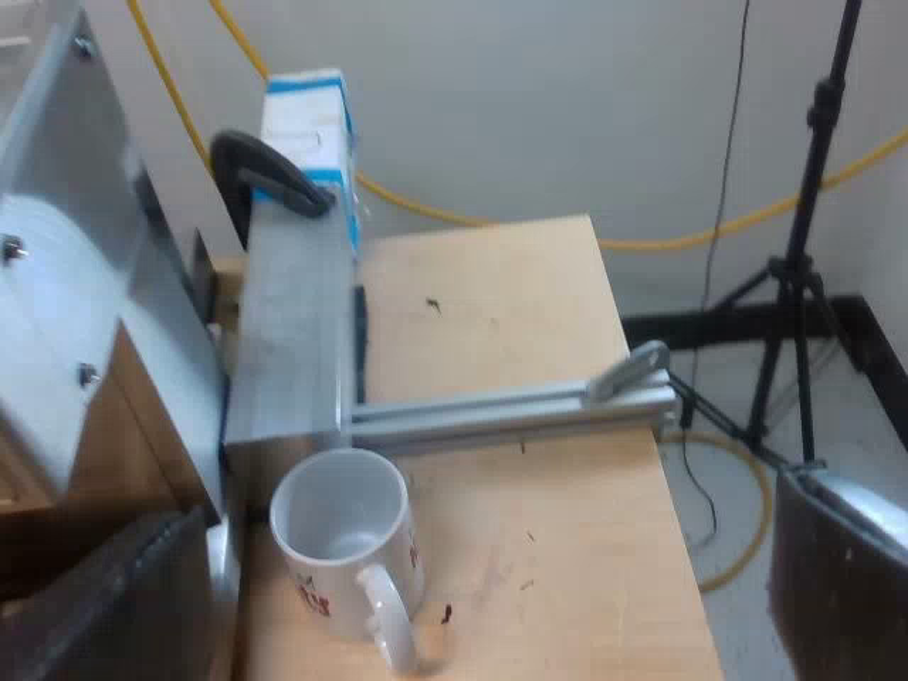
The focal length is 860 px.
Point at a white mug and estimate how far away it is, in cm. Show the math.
Location: (342, 518)
Edge pixels: (327, 452), (365, 637)
Span in pixels = √((365 − 327)² + (637 − 452)²) = 189 px
True span ≈ 11.7 cm
Depth = focal length × true span / span in pixels = 860 × 11.7 / 189 = 53.2 cm
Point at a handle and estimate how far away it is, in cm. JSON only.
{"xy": [389, 624], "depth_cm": 48.0}
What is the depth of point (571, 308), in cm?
75.8
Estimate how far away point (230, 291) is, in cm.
80.3
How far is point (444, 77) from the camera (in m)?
1.25
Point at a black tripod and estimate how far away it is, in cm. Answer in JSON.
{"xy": [792, 270], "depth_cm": 126.4}
